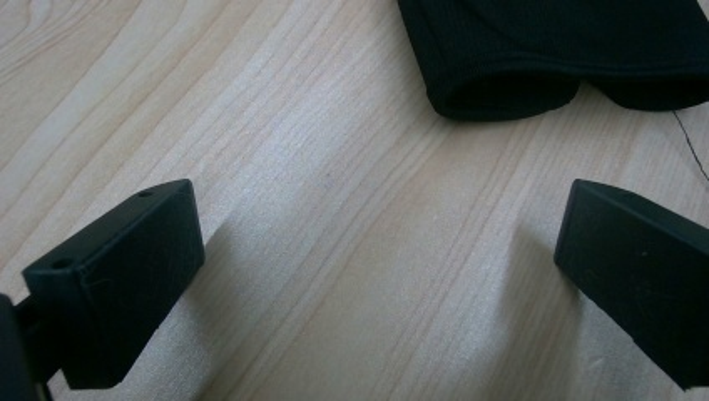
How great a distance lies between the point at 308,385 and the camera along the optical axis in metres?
0.08

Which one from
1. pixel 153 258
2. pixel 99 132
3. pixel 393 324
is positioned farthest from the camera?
pixel 99 132

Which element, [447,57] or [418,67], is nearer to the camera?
[447,57]

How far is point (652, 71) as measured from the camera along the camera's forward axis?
0.306ft

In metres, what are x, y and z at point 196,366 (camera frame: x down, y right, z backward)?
(0.039, -0.036, -0.084)

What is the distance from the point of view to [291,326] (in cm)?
8.7

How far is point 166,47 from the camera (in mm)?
122

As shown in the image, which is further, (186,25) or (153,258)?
(186,25)

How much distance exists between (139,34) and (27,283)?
10.5 cm

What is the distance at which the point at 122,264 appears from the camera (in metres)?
0.06

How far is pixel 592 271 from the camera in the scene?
0.07 metres

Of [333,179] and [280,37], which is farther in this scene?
[280,37]

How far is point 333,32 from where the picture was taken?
12.5cm

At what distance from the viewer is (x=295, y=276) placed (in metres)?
0.09

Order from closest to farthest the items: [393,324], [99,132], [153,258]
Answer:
[153,258] < [393,324] < [99,132]

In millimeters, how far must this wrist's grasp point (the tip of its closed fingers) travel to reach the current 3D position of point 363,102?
38

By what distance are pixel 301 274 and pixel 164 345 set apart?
3.6 centimetres

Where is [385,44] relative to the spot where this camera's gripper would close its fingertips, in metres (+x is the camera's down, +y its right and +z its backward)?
(-0.060, 0.000, -0.011)

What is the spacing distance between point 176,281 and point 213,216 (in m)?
0.03

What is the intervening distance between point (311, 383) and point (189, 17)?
12.6 centimetres

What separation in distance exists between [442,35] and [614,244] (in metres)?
0.07

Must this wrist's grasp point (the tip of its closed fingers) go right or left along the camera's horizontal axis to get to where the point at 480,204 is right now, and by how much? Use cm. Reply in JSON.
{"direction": "right", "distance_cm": 2.5}

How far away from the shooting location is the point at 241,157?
10.5 cm

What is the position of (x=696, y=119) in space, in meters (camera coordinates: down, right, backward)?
(-0.025, 0.108, -0.113)

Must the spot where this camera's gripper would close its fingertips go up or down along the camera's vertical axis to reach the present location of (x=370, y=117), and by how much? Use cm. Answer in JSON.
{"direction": "up", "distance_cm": 3.2}

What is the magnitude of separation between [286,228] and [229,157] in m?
0.03

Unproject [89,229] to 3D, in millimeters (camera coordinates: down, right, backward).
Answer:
(5, -45, -61)
